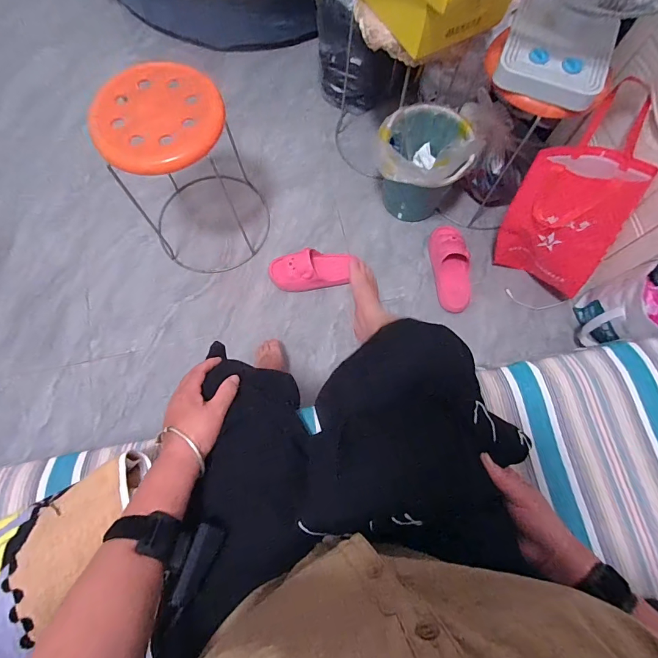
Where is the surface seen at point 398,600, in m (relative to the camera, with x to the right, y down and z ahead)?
(0.047, 0.184, 0.250)

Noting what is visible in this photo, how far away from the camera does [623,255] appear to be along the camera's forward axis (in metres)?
1.000

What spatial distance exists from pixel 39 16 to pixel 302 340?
1968 mm

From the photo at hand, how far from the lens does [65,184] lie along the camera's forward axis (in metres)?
1.273

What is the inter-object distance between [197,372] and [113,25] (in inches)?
75.36

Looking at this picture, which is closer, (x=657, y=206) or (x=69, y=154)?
(x=657, y=206)

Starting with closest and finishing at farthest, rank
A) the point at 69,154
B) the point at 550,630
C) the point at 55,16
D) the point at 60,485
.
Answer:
the point at 550,630
the point at 60,485
the point at 69,154
the point at 55,16

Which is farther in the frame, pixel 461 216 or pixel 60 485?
pixel 461 216

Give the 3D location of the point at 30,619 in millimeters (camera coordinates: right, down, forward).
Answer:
(-287, 280, 358)

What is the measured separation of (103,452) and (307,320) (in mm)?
654

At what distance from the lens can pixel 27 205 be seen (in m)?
1.262

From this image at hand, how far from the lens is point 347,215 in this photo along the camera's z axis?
122.0 cm

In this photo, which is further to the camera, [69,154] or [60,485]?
[69,154]

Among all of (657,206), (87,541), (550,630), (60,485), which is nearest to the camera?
(550,630)

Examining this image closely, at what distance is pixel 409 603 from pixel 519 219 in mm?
986

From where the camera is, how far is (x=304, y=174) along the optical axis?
124.9 centimetres

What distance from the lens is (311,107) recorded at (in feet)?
4.524

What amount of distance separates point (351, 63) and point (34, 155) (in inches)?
47.09

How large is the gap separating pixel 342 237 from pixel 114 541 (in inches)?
39.99

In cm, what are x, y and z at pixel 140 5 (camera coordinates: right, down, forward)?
(-76.3, -130.9, 150.3)

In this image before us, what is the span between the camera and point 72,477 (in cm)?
49.6

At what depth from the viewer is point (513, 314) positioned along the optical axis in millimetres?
1079

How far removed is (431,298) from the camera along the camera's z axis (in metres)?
1.107
